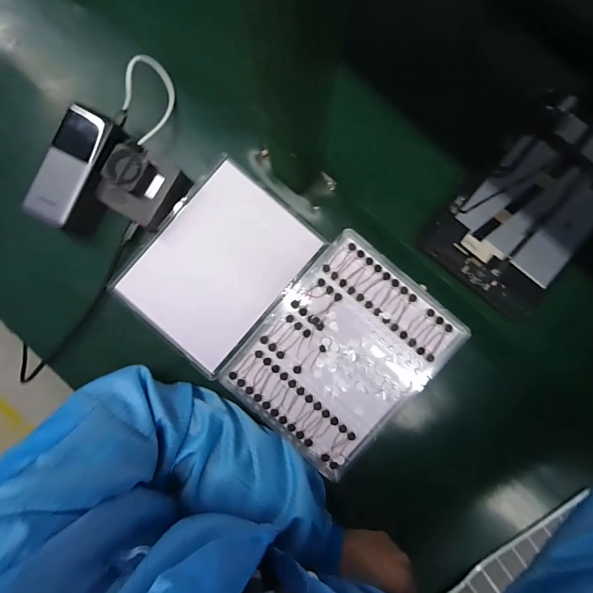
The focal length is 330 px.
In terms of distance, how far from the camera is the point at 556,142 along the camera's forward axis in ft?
1.257

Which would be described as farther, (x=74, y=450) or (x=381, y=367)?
(x=381, y=367)

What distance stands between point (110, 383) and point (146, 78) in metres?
0.334

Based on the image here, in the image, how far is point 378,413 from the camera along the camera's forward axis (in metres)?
0.353

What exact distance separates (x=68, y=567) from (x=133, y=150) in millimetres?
355

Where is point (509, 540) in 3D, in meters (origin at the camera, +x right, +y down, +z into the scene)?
(0.247, 0.282, 0.388)

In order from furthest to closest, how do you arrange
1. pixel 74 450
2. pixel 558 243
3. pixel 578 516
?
1. pixel 558 243
2. pixel 578 516
3. pixel 74 450

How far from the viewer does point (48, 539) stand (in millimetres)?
176

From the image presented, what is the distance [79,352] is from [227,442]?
20.4cm

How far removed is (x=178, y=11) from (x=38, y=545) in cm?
62.2

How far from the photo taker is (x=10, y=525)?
167 mm

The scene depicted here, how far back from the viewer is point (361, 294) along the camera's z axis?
1.163 feet

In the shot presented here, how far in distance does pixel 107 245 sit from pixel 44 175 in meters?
0.092

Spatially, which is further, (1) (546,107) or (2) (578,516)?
(1) (546,107)

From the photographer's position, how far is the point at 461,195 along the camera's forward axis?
1.268ft

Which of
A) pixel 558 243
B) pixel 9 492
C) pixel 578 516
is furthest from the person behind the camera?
pixel 558 243

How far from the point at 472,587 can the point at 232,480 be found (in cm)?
30.1

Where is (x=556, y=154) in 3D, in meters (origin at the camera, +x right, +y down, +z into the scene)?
(0.299, -0.164, 0.385)

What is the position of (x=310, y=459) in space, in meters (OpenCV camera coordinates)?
(0.015, 0.173, 0.356)

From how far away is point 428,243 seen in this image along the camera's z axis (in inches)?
15.33

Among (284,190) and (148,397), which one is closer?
(148,397)

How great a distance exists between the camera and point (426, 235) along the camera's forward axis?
389 millimetres

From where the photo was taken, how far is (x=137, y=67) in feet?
1.213
